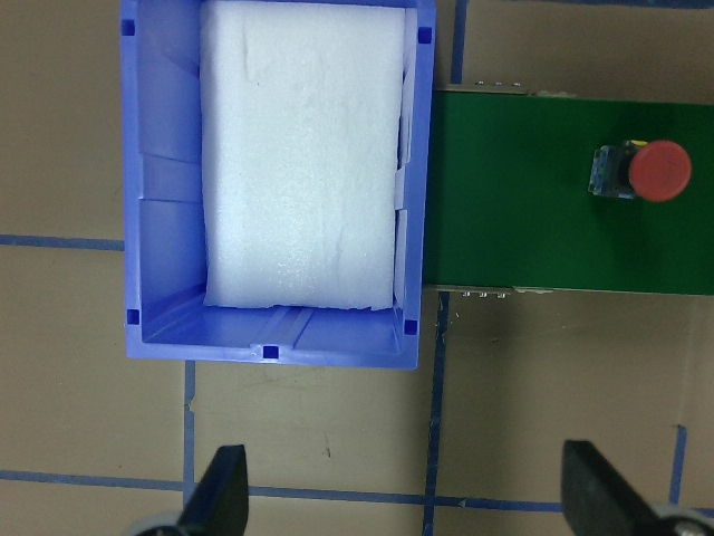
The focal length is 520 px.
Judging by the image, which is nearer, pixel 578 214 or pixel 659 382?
pixel 578 214

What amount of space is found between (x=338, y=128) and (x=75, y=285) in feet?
0.947

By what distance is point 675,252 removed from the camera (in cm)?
40.4

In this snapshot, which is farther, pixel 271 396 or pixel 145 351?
pixel 271 396

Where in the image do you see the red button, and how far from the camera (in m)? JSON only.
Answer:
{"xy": [658, 169], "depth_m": 0.319}

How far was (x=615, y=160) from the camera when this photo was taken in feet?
1.167

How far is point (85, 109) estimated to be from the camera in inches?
18.47

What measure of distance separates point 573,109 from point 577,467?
0.331 meters

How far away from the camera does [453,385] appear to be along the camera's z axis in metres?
0.494

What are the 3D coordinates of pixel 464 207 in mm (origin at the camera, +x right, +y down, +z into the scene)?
(82, -49, 404)

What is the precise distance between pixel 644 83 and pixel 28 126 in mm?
559

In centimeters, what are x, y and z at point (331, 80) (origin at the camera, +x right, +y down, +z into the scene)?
(-2.4, -15.8, 43.3)

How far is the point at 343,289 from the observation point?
1.487 ft

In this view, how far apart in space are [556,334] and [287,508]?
311 mm

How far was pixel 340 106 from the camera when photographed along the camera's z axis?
0.435 meters

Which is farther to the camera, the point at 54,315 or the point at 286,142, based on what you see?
the point at 54,315

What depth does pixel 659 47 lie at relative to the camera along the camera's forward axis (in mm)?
457

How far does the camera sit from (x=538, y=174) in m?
0.401
